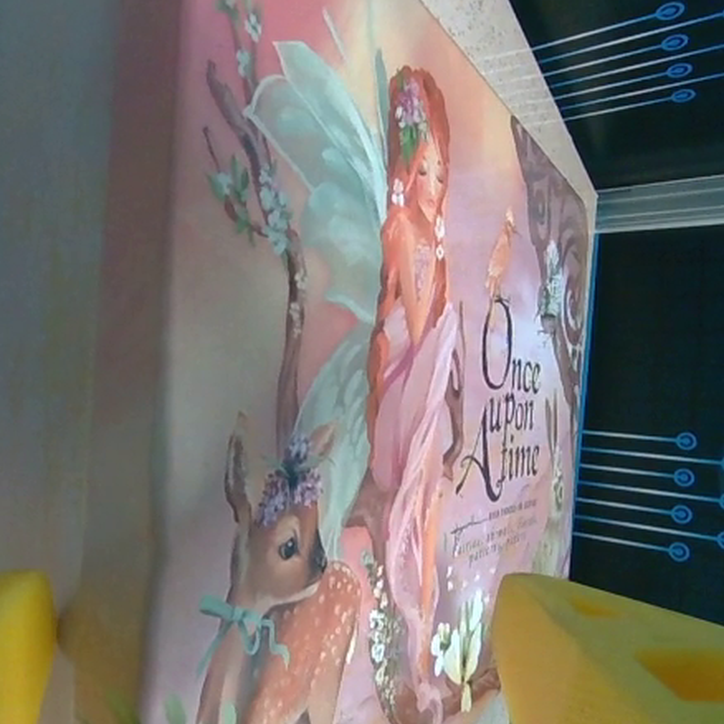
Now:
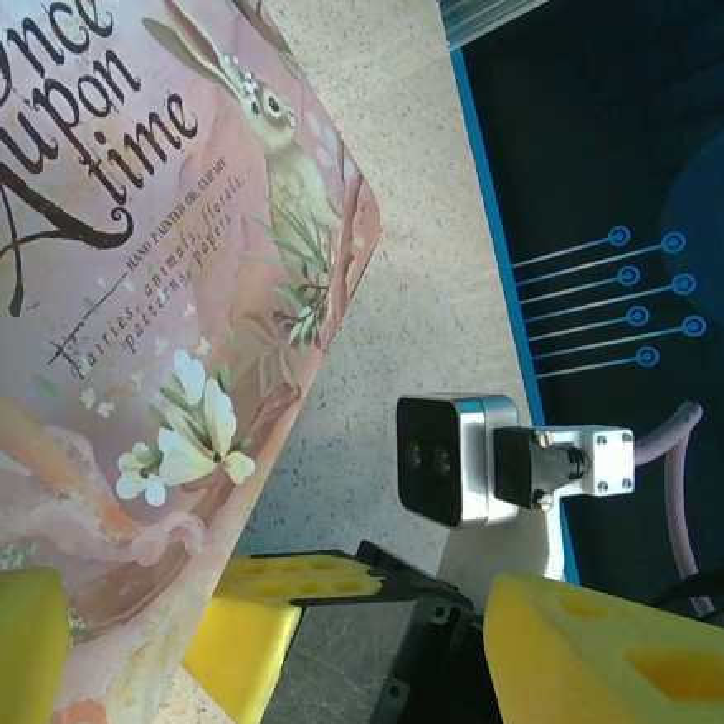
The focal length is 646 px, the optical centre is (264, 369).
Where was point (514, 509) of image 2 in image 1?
hidden
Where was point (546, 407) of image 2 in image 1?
[574, 564]
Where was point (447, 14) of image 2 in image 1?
[600, 204]
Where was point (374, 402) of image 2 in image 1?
hidden
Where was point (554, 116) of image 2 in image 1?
[662, 321]
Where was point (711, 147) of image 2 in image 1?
out of view
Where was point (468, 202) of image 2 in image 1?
hidden
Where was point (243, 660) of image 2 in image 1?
hidden
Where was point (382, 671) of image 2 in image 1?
out of view
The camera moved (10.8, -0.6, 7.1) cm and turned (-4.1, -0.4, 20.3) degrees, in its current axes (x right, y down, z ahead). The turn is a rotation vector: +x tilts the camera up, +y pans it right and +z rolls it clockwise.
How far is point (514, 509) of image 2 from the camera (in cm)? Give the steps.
Match in image 1: hidden, so can't triangulate
Depth: about 20.0 cm
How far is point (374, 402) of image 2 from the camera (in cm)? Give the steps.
Match in image 1: hidden, so can't triangulate
Depth: about 36.6 cm
